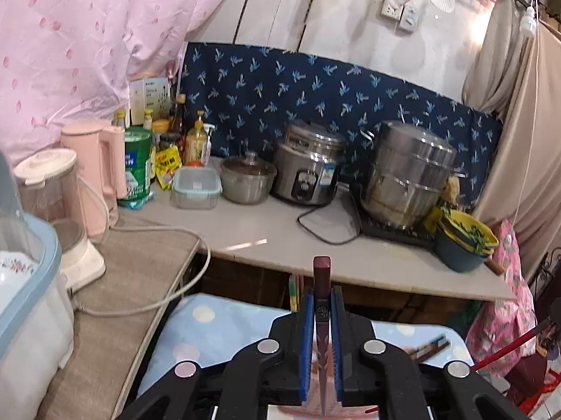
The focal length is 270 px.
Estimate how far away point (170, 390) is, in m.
0.052
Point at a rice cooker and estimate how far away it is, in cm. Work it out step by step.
Position in the image: (310, 171)
Opposite edges: (275, 157), (339, 171)
Size in pixels = √((339 − 275)² + (171 − 157)²) = 66 px
Physical size ≈ 22.1 cm
Distance from the camera = focal length × physical size / size in pixels = 270 × 22.1 / 66 = 90.4 cm
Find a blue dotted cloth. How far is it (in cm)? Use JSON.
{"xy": [215, 324], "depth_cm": 47.6}
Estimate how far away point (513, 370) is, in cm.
84.6
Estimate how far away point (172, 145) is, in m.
0.793
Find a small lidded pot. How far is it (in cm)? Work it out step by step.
Position in the image: (247, 178)
Opposite edges: (220, 178), (274, 178)
Size in pixels = 274 − 220 = 54 px
Physical size ≈ 17.1 cm
Distance from the camera = focal length × physical size / size in pixels = 270 × 17.1 / 54 = 85.5 cm
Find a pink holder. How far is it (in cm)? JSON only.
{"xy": [315, 413], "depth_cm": 35.2}
